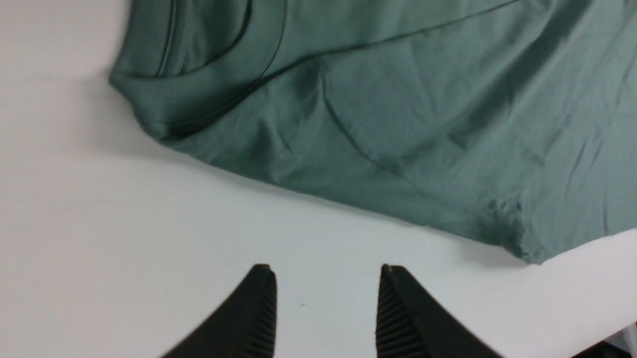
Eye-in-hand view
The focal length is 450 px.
The spot at pixel column 607, row 155 and the spot at pixel column 156, row 155 differ in depth, and the closer of them is the spot at pixel column 156, row 155.
The spot at pixel column 47, row 164 and the spot at pixel column 482, row 131 differ in depth, and the closer of them is the spot at pixel column 47, row 164.
The spot at pixel column 388, row 16 and the spot at pixel column 22, row 145 differ in depth, and the closer of them is the spot at pixel column 22, row 145.
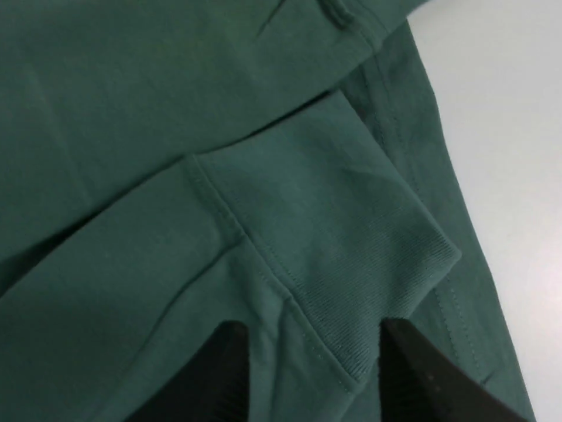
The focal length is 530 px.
The spot at pixel column 410, row 367 and the spot at pixel column 168, row 120 differ in depth, and the closer of them is the spot at pixel column 410, row 367.
